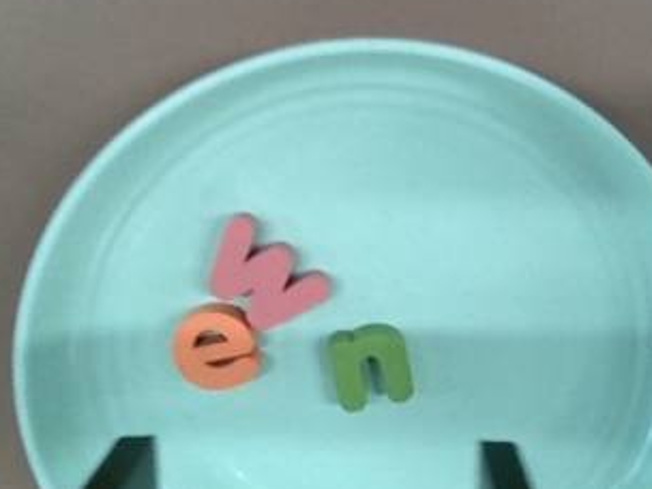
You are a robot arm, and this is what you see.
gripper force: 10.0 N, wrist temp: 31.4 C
**Question:** Work out how far the green plate at pixel (543, 200) is from the camera's viewpoint. (Unit: mm)
**Answer:** 239 mm

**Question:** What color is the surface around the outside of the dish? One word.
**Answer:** Brown

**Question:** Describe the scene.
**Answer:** A pale turquoise plate sits on a plain brownish surface, seen from above. Three colored letter pieces, a w, an e and an n, lie on it, with the w and e close together and the n off to the right. Two dark gripper tips show at the bottom edge.

**Question:** How long would a straight line from point (185, 67) to the green plate at pixel (543, 200) be in mm?
**Answer:** 111 mm

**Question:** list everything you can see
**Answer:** A turquoise plate, a pink letter w, an orange letter e, a green letter n, and two dark gripper tips on a brownish background.

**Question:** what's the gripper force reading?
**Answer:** The gripper force reads 10.0 N.

**Question:** So how far away from us is point (185, 67) in this picture in mm?
**Answer:** 239 mm

